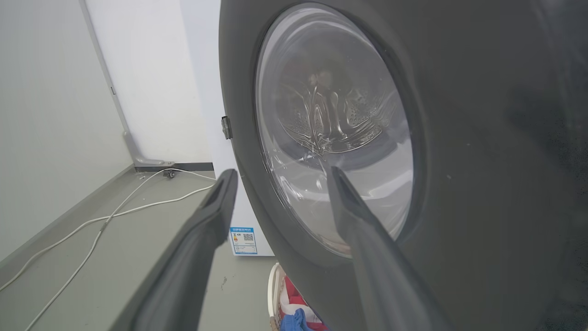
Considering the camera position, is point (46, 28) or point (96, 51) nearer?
point (46, 28)

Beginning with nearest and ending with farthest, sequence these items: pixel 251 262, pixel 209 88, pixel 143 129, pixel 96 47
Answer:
pixel 209 88 → pixel 251 262 → pixel 96 47 → pixel 143 129

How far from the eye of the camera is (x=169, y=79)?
3.345ft

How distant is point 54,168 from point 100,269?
0.434 metres

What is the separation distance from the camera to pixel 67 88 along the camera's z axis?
84.8 centimetres

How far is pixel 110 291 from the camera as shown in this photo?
2.096 ft

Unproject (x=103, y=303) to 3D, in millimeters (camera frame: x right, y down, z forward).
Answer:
(-531, 412, 607)

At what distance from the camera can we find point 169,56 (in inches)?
38.24

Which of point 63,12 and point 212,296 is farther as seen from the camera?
point 63,12

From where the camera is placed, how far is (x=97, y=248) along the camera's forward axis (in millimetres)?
792

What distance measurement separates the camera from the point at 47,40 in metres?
0.761

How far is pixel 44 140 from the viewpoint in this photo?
0.772 m

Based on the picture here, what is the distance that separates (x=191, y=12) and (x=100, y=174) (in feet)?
3.237

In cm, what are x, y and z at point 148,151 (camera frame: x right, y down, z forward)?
(-76.8, -3.7, 120.4)

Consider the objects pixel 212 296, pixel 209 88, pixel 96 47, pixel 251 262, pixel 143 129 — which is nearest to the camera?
pixel 209 88

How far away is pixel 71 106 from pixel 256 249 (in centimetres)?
93.0

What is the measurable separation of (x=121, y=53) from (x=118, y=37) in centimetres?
6.7

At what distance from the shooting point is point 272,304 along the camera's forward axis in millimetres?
423

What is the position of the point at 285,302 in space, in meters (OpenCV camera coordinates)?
(-0.013, 0.301, 0.464)

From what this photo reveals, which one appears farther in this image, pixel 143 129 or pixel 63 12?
pixel 143 129

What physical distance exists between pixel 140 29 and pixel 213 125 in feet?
2.601

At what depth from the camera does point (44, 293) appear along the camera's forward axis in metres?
0.631

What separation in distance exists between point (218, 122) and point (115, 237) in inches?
28.65
